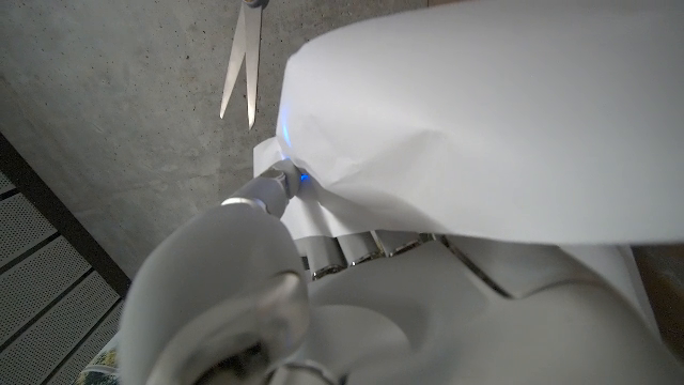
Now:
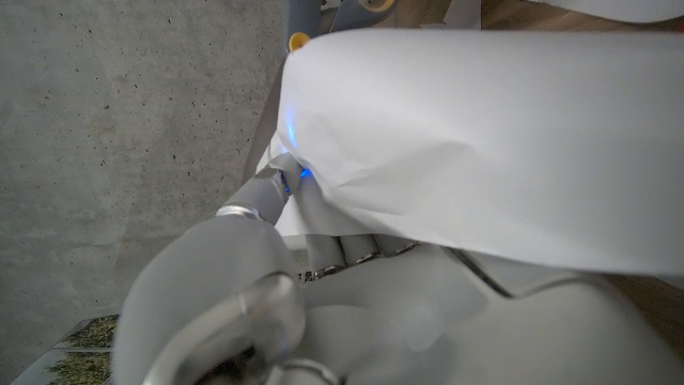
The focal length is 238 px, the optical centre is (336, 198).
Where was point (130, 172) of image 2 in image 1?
[215, 114]
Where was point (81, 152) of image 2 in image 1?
[179, 101]
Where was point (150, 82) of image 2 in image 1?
[214, 26]
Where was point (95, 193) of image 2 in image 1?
[194, 134]
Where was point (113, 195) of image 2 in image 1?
[207, 135]
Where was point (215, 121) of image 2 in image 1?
[272, 55]
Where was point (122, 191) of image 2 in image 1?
[212, 131]
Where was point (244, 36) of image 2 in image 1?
out of view
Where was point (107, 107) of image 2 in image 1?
[187, 57]
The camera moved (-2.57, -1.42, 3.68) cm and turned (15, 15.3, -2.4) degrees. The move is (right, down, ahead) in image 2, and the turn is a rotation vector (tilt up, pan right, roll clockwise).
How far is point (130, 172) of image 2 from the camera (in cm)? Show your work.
In image 1: (215, 114)
Lens distortion: small, but non-square pixels can throw off triangulation
Depth by eye ≈ 68.5 cm
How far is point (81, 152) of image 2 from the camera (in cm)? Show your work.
In image 1: (179, 101)
Lens distortion: small, but non-square pixels can throw off triangulation
Depth by eye ≈ 65.0 cm
